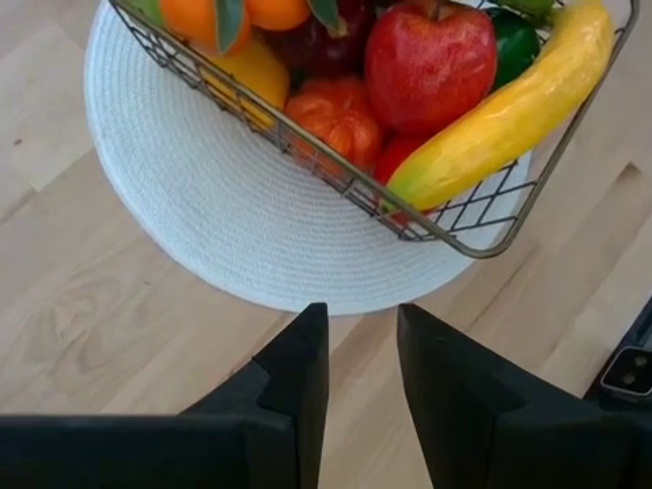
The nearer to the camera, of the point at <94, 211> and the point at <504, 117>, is the point at <504, 117>.
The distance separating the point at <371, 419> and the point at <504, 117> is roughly 23 cm.
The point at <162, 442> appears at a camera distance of 3 cm.
